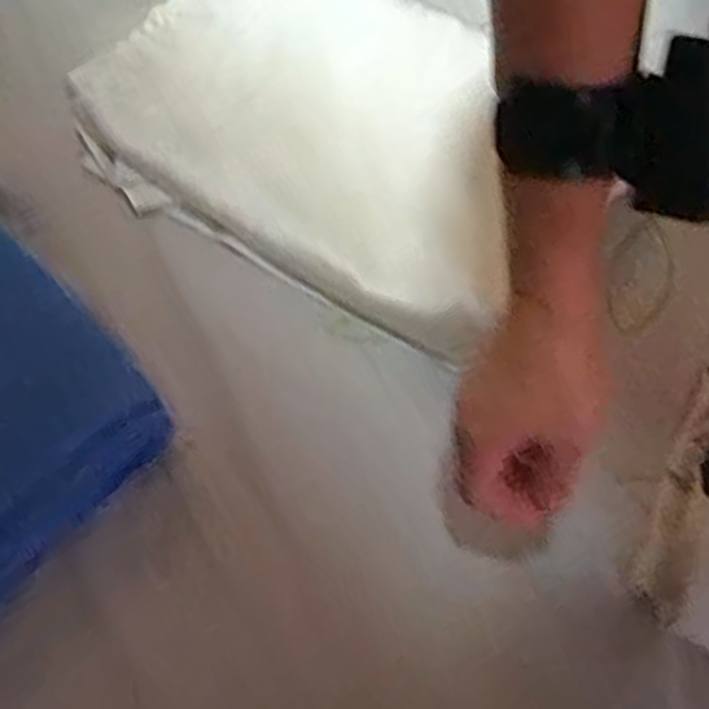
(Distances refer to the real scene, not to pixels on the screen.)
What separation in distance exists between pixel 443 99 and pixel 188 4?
6.67 inches

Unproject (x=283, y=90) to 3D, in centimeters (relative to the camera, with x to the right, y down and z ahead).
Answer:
(-4.1, -15.9, 50.0)

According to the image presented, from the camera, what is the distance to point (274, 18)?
0.514 meters

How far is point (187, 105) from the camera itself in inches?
19.51

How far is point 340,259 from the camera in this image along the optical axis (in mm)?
459

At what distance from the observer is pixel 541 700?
47.5cm

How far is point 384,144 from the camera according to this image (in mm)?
486

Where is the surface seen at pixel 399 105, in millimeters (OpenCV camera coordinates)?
(28, -150, 494)

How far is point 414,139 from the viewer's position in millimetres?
486

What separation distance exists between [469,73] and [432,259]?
0.127 m

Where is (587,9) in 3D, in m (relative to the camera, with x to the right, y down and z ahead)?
(0.089, -0.132, 0.301)

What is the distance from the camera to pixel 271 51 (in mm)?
508

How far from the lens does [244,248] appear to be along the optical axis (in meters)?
0.485

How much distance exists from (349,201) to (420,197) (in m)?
0.040

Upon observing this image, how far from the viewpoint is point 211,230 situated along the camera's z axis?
0.485 m

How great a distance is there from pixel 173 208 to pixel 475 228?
17.0 cm

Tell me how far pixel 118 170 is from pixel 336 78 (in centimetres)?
13.6
